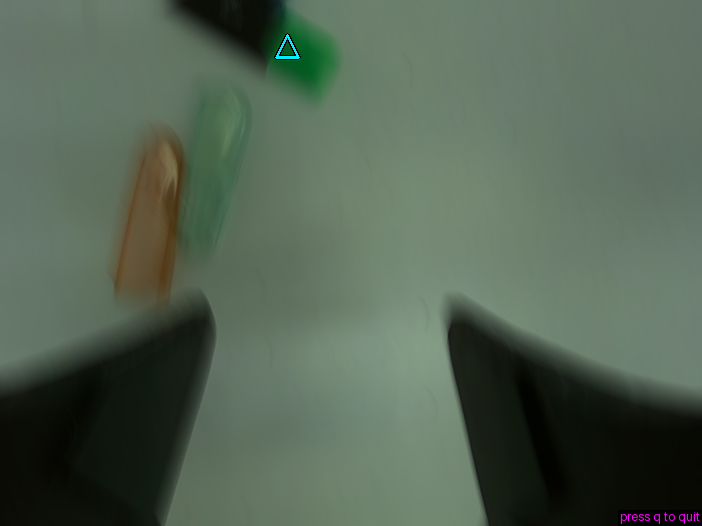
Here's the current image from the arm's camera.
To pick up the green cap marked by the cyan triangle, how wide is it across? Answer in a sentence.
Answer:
For the green cap marked by the cyan triangle, the width is 3.4 cm.
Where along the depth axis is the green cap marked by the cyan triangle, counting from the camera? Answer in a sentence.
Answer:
Seen from the camera, the green cap marked by the cyan triangle lies at a depth of 21.6 cm.
